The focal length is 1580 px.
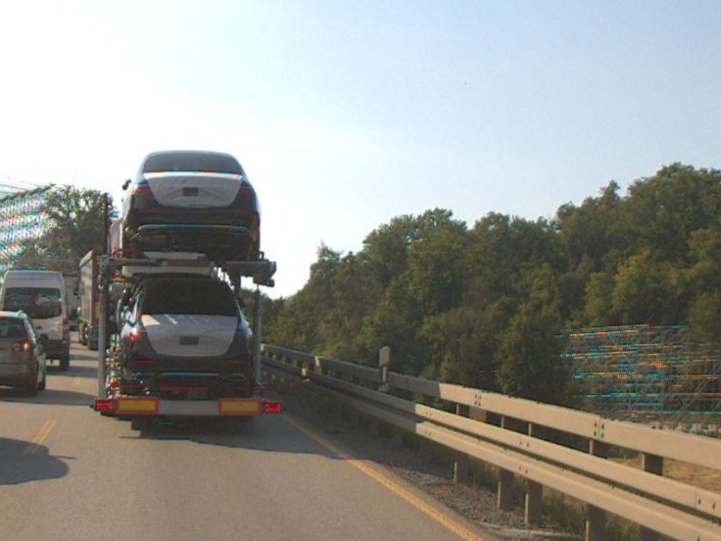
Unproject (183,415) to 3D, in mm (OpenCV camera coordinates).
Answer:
(-2302, 1799, 20518)

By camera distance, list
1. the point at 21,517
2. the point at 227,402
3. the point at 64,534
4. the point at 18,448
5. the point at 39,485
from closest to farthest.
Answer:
1. the point at 64,534
2. the point at 21,517
3. the point at 39,485
4. the point at 18,448
5. the point at 227,402

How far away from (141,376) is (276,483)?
6.12 m

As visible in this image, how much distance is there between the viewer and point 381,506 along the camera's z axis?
43.9 ft

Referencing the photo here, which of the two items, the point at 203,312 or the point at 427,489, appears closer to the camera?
the point at 427,489

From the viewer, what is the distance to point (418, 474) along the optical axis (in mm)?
16497

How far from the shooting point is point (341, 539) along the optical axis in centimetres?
1128

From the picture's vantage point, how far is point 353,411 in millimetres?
24252

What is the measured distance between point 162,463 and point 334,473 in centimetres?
200

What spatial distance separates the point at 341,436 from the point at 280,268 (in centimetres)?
240

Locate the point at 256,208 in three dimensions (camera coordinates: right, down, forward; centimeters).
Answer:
(-139, -78, 2089)

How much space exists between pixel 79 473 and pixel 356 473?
2.79 m

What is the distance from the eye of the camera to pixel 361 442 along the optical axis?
67.6ft

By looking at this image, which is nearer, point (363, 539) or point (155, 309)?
point (363, 539)

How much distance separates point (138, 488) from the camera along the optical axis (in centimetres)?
1416

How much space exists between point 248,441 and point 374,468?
356 centimetres

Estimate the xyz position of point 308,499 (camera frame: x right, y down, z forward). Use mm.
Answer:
(-465, 1920, 13928)

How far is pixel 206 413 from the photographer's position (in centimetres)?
2082

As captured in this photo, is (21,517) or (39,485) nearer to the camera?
(21,517)

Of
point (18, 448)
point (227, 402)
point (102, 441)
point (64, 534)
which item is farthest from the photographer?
point (227, 402)

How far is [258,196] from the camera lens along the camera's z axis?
25322 mm

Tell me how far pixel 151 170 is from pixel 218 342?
2.43m

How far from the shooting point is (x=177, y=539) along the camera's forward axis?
10954 millimetres
